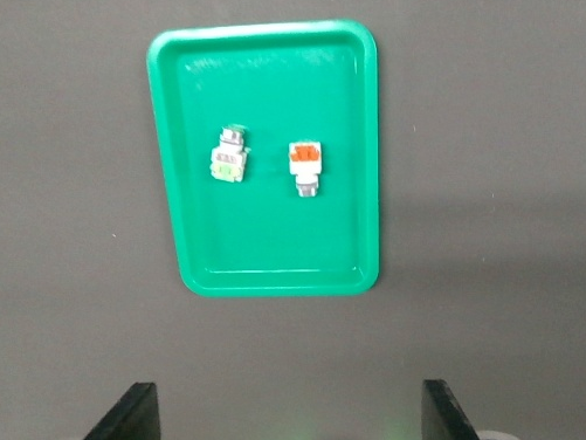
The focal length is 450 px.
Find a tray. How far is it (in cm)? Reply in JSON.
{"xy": [295, 82], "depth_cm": 54.4}
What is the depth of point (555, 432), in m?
0.69
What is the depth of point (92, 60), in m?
0.55
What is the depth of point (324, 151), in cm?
56.8
